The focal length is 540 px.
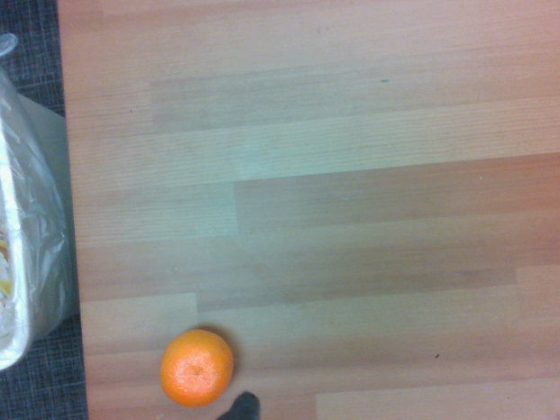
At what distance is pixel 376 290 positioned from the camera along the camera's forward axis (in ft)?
1.422

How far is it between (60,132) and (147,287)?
0.316m

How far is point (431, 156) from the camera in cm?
43.4

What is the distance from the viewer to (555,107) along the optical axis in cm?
43.1

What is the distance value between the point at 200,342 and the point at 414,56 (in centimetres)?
27.8

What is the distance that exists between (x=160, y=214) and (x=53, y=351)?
639 millimetres

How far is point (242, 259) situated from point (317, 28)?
7.71 inches

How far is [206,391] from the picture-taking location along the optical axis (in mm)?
394

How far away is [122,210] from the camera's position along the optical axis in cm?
44.4

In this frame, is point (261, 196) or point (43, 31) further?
point (43, 31)

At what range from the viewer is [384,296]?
17.05 inches

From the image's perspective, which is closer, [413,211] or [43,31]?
[413,211]

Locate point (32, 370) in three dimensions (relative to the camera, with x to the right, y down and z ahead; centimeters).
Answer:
(-42.8, 27.8, 95.3)

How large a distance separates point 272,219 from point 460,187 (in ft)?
0.493

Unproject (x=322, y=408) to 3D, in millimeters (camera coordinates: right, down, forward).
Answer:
(33, 157, 432)

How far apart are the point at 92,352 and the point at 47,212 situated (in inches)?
7.31

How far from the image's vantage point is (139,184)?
17.49 inches

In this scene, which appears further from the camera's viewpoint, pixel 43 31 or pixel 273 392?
pixel 43 31

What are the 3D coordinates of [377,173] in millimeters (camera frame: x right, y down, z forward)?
(78, -29, 436)

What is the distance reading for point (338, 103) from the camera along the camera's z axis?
43.9 centimetres

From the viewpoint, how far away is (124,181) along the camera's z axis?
44.5 centimetres
